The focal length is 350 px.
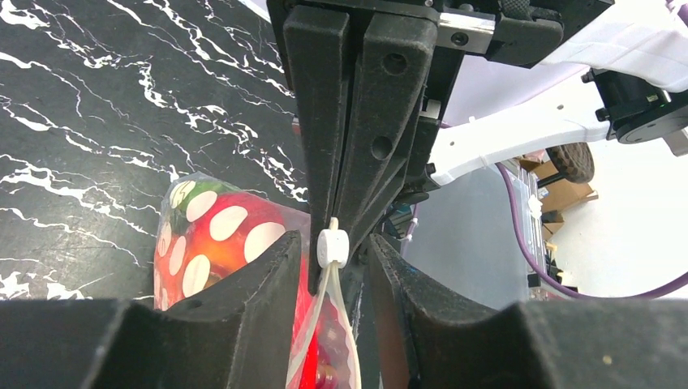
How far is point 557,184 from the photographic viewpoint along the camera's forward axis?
85.24 inches

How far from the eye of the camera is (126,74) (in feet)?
1.389

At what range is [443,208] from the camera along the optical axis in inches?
27.25

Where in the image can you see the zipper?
[312, 325]

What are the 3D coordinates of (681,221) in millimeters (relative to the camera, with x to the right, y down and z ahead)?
(1770, 122, 1783)

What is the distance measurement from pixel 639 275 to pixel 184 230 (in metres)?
2.322

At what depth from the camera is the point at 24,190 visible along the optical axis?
330 mm

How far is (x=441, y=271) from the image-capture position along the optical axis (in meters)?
0.627

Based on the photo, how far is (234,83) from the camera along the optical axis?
1.675 ft

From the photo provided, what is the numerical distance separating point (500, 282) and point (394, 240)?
29.7 cm

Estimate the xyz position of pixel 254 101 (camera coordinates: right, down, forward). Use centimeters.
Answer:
(-12.4, -14.3, 52.0)

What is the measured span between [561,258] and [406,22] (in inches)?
98.17

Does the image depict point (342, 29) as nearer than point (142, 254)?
Yes

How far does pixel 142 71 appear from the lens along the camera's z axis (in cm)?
43.6

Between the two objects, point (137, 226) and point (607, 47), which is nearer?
point (607, 47)

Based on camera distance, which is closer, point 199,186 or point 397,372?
point 397,372

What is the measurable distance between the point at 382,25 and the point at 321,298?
0.361 ft

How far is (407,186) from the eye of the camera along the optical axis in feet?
1.535
